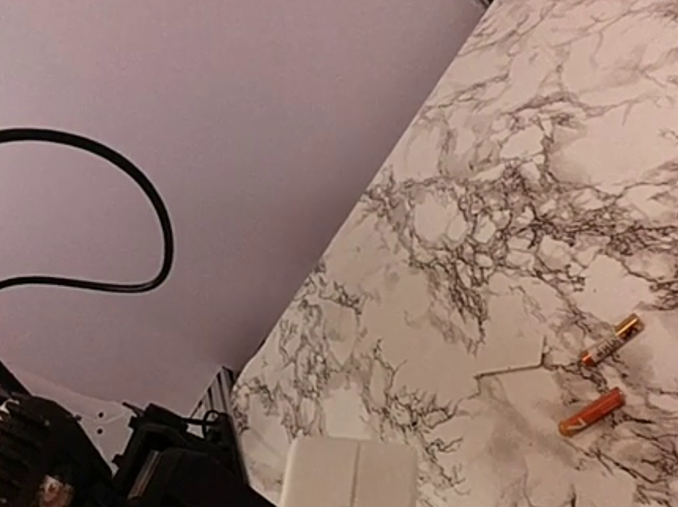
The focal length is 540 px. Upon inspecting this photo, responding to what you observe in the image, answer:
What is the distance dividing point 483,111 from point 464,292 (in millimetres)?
240

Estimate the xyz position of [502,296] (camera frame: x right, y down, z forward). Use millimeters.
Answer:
(126, 33, 407)

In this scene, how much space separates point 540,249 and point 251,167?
469mm

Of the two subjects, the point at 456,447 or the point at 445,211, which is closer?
the point at 456,447

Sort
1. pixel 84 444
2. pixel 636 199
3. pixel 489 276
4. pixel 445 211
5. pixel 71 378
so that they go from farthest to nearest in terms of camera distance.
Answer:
pixel 71 378 > pixel 445 211 > pixel 489 276 > pixel 636 199 > pixel 84 444

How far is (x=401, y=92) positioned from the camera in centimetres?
79.4

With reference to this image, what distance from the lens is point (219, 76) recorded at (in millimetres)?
713

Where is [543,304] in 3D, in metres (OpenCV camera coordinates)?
(0.146, 0.036, 0.368)

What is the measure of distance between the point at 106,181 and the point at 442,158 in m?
0.449

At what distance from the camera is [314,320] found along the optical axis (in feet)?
2.145

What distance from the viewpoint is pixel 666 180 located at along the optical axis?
32.3 cm

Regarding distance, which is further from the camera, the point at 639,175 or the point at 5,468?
the point at 639,175

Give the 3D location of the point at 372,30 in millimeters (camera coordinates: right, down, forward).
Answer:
(51, -330, 760)

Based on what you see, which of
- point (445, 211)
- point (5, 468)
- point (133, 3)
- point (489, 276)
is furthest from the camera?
point (133, 3)

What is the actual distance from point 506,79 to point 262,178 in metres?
0.367

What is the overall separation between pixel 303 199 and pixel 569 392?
545 millimetres

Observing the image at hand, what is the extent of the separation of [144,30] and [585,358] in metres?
0.660

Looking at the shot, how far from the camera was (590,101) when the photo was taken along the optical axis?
432 mm

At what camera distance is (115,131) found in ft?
2.259

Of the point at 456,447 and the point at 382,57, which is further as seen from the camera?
the point at 382,57

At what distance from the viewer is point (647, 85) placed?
379mm

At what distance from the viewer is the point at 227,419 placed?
27.86 inches

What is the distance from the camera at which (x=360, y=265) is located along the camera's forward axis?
0.635 metres
